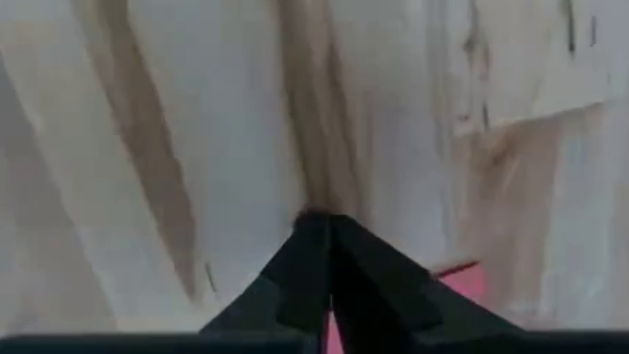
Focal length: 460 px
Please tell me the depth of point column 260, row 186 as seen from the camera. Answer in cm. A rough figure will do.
11 cm
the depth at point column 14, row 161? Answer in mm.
91 mm
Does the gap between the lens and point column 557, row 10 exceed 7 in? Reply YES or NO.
NO
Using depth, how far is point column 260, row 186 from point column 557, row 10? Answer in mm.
75 mm
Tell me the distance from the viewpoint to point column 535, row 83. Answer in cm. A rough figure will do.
11 cm
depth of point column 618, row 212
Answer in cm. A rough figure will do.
13 cm
